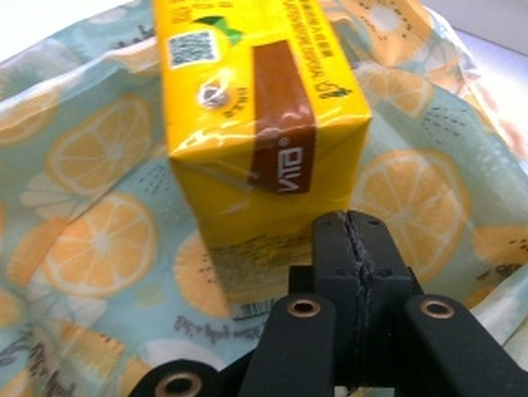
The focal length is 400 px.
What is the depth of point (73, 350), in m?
0.14
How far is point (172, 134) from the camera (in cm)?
7.3
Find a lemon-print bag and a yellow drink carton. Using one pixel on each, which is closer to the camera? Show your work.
Lemon-print bag: pixel (72, 299), depth ≈ 16.2 cm
Yellow drink carton: pixel (269, 112), depth ≈ 7.6 cm
Compare the depths: 7.6 < 16.2
Closer to the camera: yellow drink carton
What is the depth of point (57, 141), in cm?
13.6
